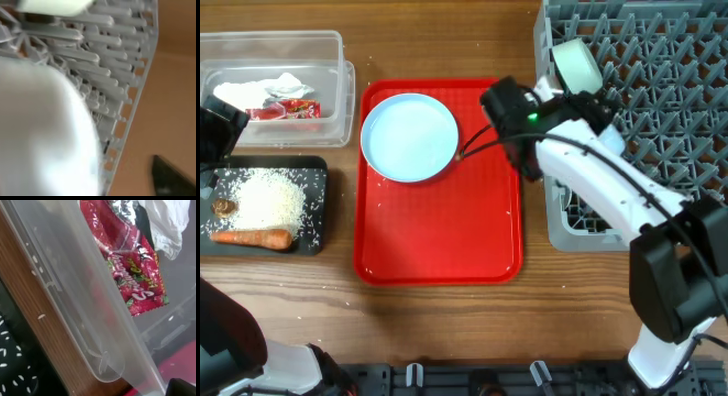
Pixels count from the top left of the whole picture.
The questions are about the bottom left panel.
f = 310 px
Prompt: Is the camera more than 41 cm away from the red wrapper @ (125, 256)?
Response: No.

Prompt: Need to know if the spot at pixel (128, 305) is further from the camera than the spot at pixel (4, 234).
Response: Yes.

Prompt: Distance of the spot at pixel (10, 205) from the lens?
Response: Its depth is about 22.3 cm.

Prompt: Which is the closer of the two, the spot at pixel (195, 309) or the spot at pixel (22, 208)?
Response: Looks like the spot at pixel (22, 208).

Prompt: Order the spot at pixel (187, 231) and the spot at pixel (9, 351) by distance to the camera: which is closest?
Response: The spot at pixel (9, 351), by the look of it.

